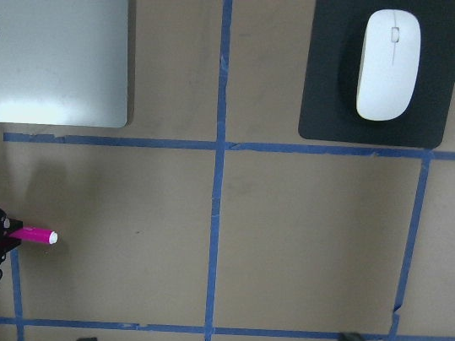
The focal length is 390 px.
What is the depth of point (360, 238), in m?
0.474
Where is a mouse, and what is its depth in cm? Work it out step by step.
Pixel: (392, 41)
Edges: (360, 61), (417, 69)
Apparent span = sqrt((417 - 360)^2 + (69 - 61)^2) = 58 px
Physical span: about 6.0 cm
Distance from the camera = focal length * physical span / apparent span = 390 * 6.0 / 58 = 40.3 cm
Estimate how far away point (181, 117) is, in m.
0.440
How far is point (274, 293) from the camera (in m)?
0.493
